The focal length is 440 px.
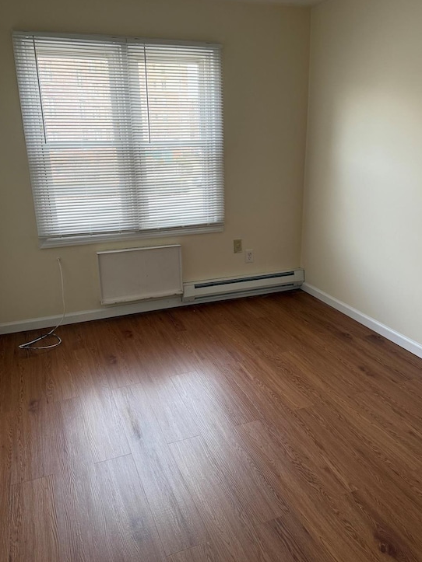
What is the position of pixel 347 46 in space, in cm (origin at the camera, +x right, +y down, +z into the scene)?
(100, -171, 309)

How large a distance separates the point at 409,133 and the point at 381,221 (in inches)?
24.3

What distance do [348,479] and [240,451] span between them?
1.60 feet

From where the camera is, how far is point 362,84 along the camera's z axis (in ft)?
9.88

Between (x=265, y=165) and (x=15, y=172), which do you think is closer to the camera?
(x=15, y=172)

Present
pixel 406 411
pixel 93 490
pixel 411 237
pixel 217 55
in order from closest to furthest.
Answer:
pixel 93 490
pixel 406 411
pixel 411 237
pixel 217 55

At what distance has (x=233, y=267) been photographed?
3.87 meters

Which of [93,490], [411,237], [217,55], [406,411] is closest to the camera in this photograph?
[93,490]

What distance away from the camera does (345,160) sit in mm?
3314

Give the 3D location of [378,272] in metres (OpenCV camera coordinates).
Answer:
(1.22, -0.06, 3.13)

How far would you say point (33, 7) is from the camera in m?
2.81

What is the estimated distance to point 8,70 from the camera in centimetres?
286

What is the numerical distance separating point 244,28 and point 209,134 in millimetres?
840

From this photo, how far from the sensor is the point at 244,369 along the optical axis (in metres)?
2.78

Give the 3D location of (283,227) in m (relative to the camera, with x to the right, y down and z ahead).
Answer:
(0.66, -0.49, 3.94)

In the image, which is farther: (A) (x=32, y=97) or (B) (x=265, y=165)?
(B) (x=265, y=165)

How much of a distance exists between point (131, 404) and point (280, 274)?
2.03 meters

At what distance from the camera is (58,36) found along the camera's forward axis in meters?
2.87

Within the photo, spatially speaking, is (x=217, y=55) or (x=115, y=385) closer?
(x=115, y=385)

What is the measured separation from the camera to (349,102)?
10.4 feet

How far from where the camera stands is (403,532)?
5.34ft

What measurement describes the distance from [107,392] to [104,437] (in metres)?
0.41

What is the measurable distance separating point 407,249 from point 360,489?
1620mm
